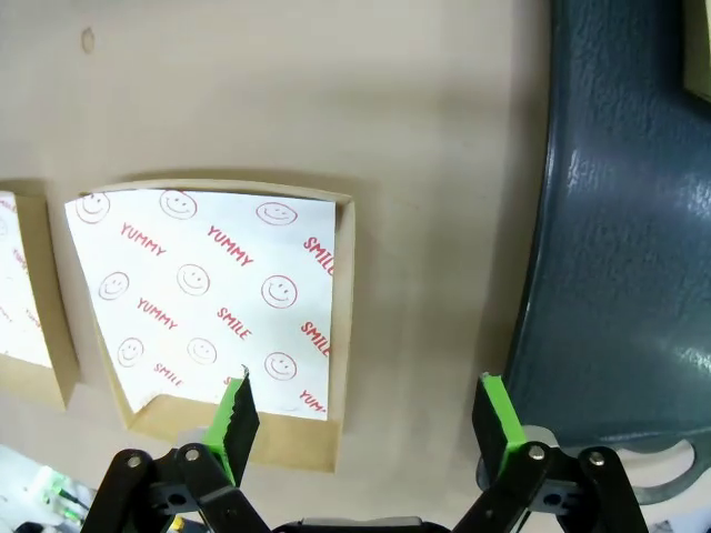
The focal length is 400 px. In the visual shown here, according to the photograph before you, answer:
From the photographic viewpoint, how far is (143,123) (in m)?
0.171

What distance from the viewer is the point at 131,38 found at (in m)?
0.155

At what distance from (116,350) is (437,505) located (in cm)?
22.9

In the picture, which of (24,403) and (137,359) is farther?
(24,403)

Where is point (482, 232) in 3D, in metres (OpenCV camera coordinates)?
(0.058, -0.020, 0.178)

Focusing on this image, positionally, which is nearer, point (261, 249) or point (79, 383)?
point (261, 249)

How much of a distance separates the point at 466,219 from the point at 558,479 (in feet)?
0.395

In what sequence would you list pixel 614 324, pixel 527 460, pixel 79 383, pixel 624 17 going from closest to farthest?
pixel 527 460 < pixel 624 17 < pixel 614 324 < pixel 79 383

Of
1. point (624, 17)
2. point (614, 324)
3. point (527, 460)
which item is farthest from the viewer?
point (614, 324)

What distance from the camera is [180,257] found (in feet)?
0.601

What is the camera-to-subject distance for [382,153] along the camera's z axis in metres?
0.169

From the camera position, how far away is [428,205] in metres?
0.176

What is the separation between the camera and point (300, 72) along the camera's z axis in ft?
0.522

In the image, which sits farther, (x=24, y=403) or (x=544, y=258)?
(x=24, y=403)

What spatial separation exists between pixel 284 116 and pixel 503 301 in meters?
0.135

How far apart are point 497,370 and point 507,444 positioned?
0.377 feet

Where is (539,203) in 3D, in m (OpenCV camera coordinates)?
(0.078, -0.031, 0.159)

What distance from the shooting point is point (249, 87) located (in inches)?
6.39

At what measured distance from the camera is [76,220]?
15.4 centimetres

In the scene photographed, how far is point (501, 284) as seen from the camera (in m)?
0.186

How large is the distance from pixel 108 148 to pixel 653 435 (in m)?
0.381

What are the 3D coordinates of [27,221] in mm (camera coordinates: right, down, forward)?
(-186, -31, 172)

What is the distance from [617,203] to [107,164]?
0.256 m
